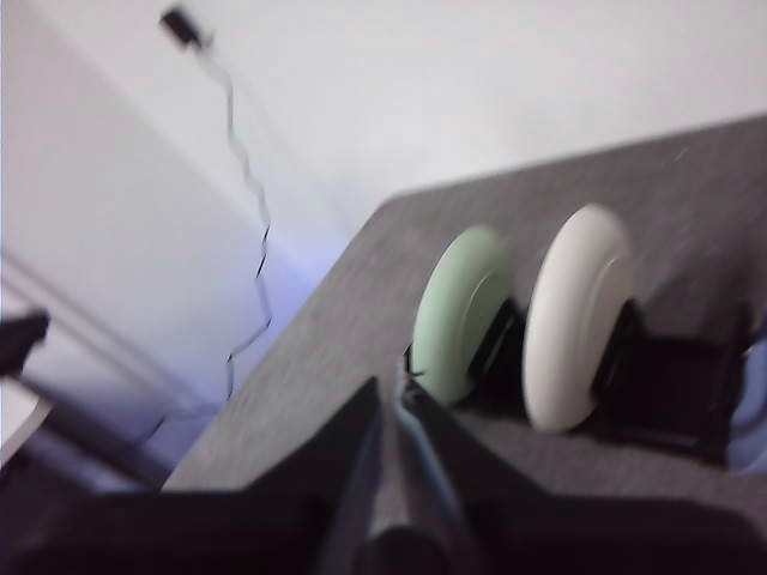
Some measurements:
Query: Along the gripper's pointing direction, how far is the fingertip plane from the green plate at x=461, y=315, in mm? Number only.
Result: 345
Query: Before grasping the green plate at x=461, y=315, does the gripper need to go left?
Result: nope
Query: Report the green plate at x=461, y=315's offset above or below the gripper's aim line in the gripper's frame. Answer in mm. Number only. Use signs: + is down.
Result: 136
